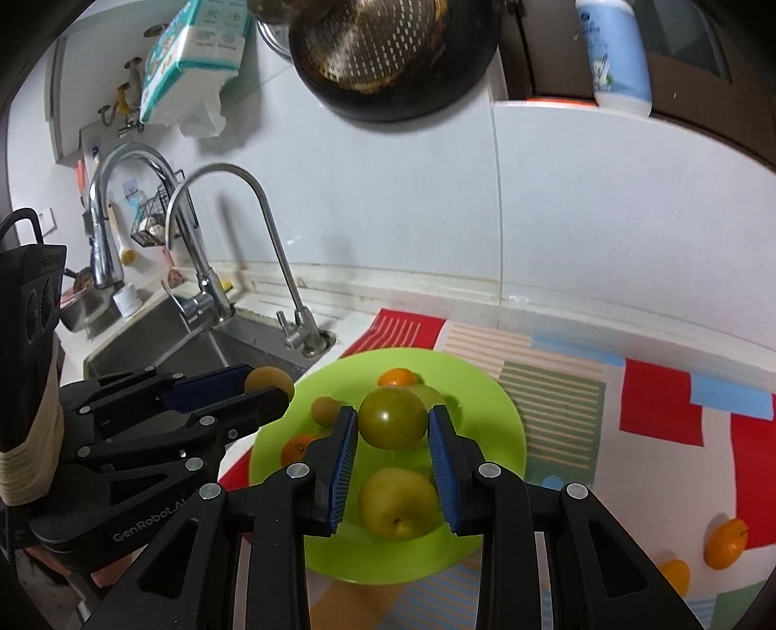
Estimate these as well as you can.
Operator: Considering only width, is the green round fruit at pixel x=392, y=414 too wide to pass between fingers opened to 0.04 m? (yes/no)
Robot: no
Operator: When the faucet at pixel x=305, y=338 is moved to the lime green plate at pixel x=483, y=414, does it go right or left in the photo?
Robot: right
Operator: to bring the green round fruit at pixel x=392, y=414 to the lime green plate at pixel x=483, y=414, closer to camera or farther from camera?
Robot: farther
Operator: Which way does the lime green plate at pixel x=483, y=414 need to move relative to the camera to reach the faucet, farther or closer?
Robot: farther
